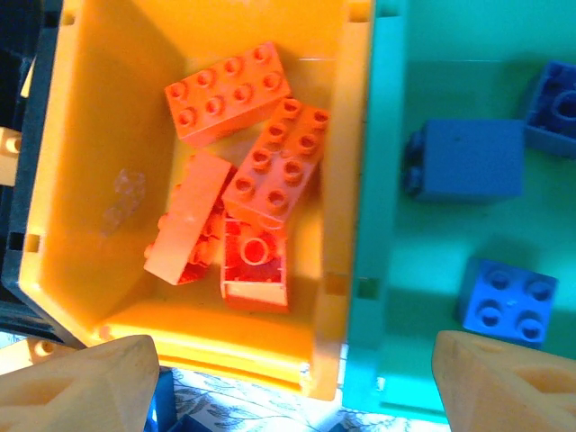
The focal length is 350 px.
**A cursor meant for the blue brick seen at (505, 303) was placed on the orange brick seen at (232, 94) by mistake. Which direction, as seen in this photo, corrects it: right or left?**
Right.

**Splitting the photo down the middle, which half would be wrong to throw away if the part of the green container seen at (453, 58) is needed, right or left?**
Right.

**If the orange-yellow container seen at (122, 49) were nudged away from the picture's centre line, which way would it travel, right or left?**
Left.

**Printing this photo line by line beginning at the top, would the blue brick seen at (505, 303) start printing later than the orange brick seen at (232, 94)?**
Yes.

